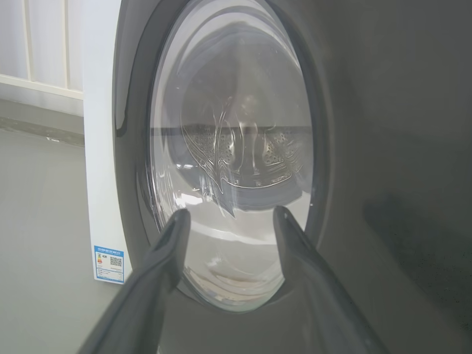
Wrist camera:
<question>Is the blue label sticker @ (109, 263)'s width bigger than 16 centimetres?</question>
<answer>No.</answer>
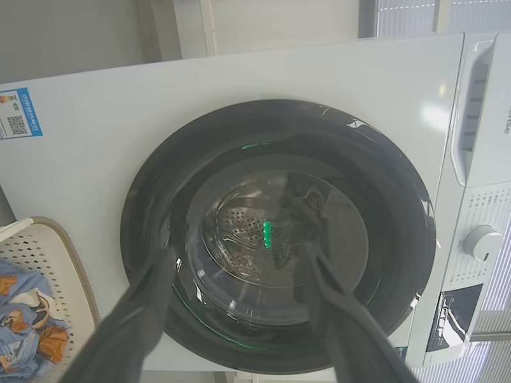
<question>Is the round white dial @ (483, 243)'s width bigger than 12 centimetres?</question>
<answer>No.</answer>
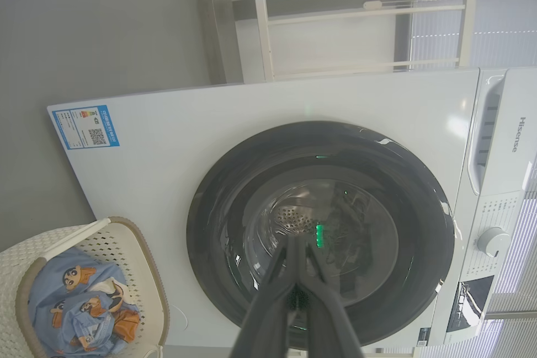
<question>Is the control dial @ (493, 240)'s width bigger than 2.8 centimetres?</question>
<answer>Yes.</answer>
